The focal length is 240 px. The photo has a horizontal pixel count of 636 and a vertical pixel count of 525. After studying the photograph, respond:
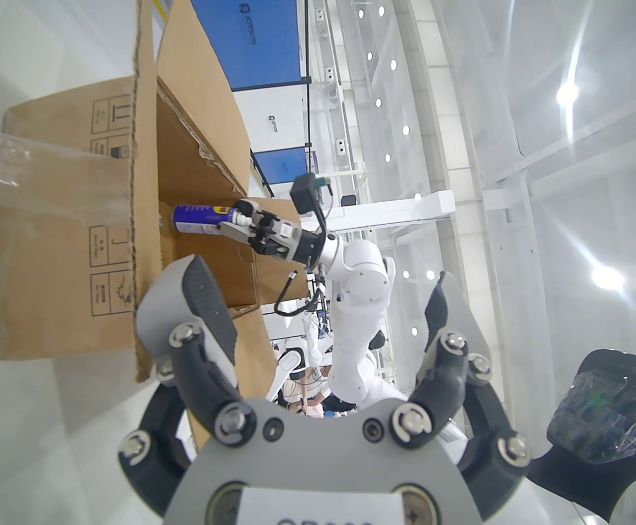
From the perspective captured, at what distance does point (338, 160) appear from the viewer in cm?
615.9

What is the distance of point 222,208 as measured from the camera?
14.84 inches

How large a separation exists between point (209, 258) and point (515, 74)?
5.401m

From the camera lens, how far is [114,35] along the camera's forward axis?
114.0 centimetres

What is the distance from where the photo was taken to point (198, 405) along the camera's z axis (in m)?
0.066

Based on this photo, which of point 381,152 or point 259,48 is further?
point 381,152

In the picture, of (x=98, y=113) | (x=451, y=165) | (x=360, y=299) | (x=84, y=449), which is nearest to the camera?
(x=98, y=113)

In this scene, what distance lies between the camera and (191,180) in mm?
387

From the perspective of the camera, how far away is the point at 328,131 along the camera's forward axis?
6053 mm

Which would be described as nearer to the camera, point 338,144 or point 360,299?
point 360,299

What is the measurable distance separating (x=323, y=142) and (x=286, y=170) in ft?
7.535

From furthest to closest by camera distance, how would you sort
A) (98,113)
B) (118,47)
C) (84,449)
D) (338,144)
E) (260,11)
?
(338,144) > (260,11) > (118,47) > (84,449) > (98,113)

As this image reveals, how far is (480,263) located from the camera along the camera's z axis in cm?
468.1

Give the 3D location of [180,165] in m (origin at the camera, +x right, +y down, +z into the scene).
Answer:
(-0.213, -0.144, 0.343)

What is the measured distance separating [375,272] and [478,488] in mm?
341

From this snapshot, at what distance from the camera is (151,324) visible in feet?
0.275

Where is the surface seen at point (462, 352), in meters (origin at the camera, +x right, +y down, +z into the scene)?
(0.046, 0.030, 0.077)

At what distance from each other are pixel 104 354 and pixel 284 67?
299.9cm

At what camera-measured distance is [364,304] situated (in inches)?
16.68

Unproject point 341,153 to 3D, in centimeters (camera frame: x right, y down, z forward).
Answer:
(46.0, -283.4, 616.7)

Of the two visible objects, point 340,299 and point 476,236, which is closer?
point 340,299

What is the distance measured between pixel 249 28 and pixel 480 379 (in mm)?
2908

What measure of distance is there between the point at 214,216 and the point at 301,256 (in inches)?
6.00
